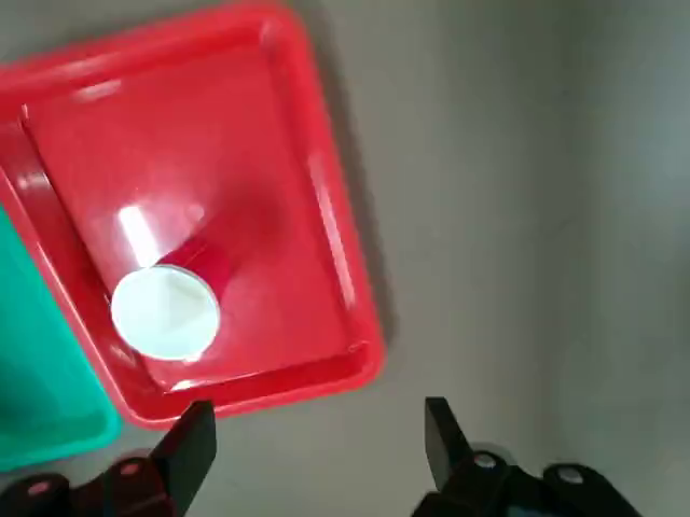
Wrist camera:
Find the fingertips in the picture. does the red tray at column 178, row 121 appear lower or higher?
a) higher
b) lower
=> a
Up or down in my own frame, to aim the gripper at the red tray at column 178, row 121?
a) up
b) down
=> a
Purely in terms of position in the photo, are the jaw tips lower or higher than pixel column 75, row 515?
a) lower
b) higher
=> b
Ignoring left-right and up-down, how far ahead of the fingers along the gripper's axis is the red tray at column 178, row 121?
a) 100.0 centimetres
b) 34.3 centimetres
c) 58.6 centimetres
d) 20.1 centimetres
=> d
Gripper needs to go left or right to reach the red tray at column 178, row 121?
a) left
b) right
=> a
